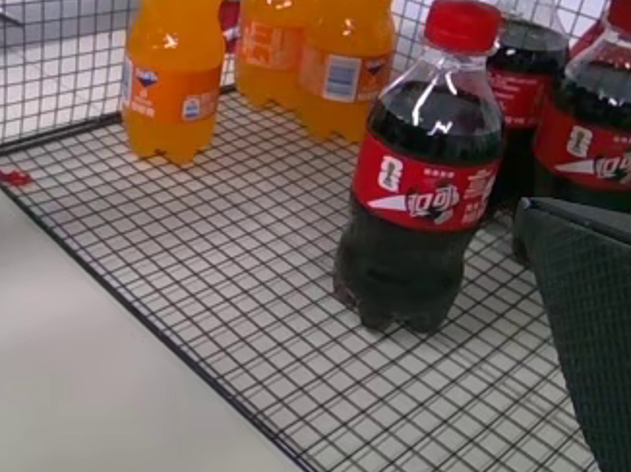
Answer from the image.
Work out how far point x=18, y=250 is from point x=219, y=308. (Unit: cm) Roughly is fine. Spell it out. eleven centimetres
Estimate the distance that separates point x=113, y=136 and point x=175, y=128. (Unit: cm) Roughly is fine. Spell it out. six centimetres
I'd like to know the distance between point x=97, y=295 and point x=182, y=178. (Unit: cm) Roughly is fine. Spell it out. twelve centimetres
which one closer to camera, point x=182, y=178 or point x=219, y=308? point x=219, y=308
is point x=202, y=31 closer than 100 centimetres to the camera yes
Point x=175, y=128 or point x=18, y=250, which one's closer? point x=18, y=250
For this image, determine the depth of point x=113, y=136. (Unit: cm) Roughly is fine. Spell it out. forty-nine centimetres
